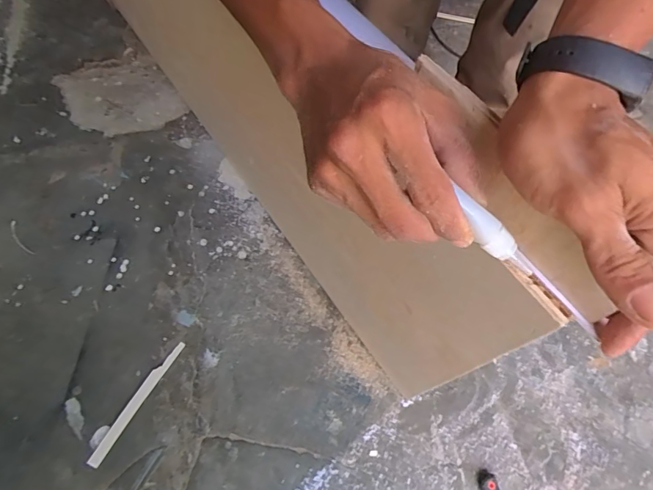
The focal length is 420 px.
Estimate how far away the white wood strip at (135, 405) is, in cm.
78.7
